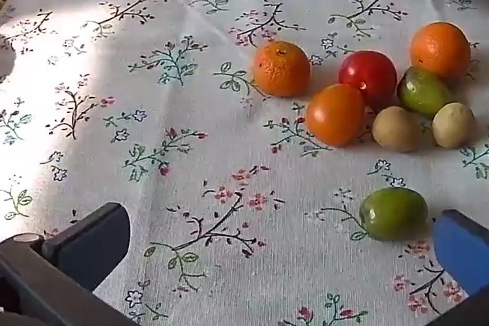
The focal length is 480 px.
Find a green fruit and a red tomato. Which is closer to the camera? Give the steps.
Green fruit: pixel (393, 213), depth ~ 22.4 cm
Red tomato: pixel (368, 72), depth ~ 28.3 cm
Comparison: 22.4 < 28.3
Closer: green fruit
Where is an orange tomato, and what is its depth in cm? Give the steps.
Location: (333, 115)
Edges: (325, 143), (345, 85)
Size in the image = sqrt((345 - 325)**2 + (143 - 85)**2) = 61 px
Real size ~ 3.5 cm
Distance from the camera = focal length * real size / size in the image = 480 * 3.5 / 61 = 27.5 cm
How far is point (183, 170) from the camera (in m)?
0.269
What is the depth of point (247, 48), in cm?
33.4
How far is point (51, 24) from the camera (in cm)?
36.4
